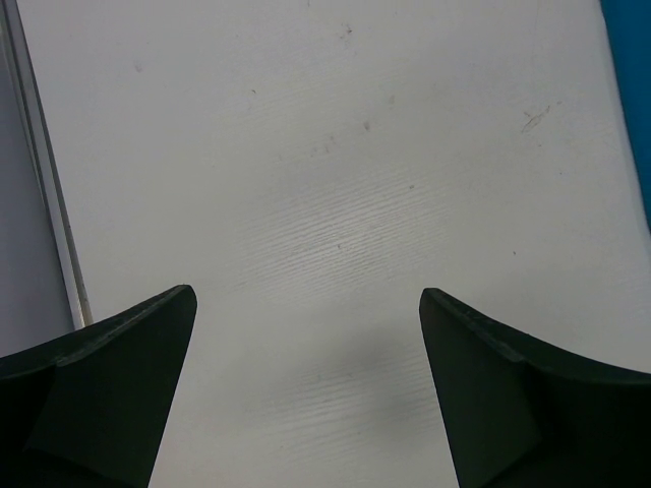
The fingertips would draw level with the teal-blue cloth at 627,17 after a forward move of 246 mm.
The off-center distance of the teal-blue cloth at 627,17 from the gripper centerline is 236 mm right.
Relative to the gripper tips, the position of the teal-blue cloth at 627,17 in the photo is higher.
